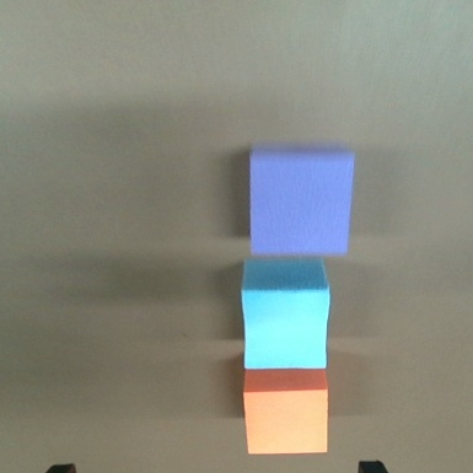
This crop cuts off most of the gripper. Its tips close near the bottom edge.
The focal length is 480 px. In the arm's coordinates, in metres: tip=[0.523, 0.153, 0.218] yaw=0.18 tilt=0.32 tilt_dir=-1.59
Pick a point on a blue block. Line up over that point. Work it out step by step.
Blue block: pixel (286, 297)
Spot straight below the gripper: (251, 253)
Gap right in the picture ≈ 0.026 m
Gap up in the picture ≈ -0.011 m
Picture right, in the arm's axes = (cos(yaw), sin(yaw)) = (cos(0.18), sin(0.18)) = (0.984, 0.179)
Picture up, in the arm's axes = (-sin(yaw), cos(yaw)) = (-0.179, 0.984)
Move = gap right × picture right + gap up × picture up = 0.026 × (0.984, 0.179) + (-0.011) × (-0.179, 0.984) = (0.028, -0.006) m
Goal = tip + move = (0.523, 0.153) + (0.028, -0.006) = (0.551, 0.147) m
Length of the move = √(0.028² + (-0.006)²) = 0.029 m
Lined up before the move (within 0.02 m)? 0.029 ≥ 0.02, so no
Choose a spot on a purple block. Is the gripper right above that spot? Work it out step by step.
Purple block: pixel (300, 184)
Spot straight below the gripper: (251, 253)
Gap right in the picture ≈ 0.033 m
Gap up in the picture ≈ 0.064 m
Picture right, in the arm's axes = (cos(yaw), sin(yaw)) = (cos(0.18), sin(0.18)) = (0.984, 0.179)
Picture up, in the arm's axes = (-sin(yaw), cos(yaw)) = (-0.179, 0.984)
Move = gap right × picture right + gap up × picture up = 0.033 × (0.984, 0.179) + 0.064 × (-0.179, 0.984) = (0.021, 0.069) m
Goal = tip + move = (0.523, 0.153) + (0.021, 0.069) = (0.544, 0.222) m
Length of the move = √(0.021² + 0.069²) = 0.072 m
Lined up (within 0.02 m)? 0.072 ≥ 0.02, so no
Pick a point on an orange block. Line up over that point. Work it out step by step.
Orange block: pixel (286, 399)
Spot straight below the gripper: (251, 253)
Gap right in the picture ≈ 0.028 m
Gap up in the picture ≈ -0.097 m
Picture right, in the arm's axes = (cos(yaw), sin(yaw)) = (cos(0.18), sin(0.18)) = (0.984, 0.179)
Picture up, in the arm's axes = (-sin(yaw), cos(yaw)) = (-0.179, 0.984)
Move = gap right × picture right + gap up × picture up = 0.028 × (0.984, 0.179) + (-0.097) × (-0.179, 0.984) = (0.045, -0.090) m
Goal = tip + move = (0.523, 0.153) + (0.045, -0.090) = (0.568, 0.063) m
Length of the move = √(0.045² + (-0.090)²) = 0.101 m
Lined up before the move (within 0.02 m)? 0.101 ≥ 0.02, so no
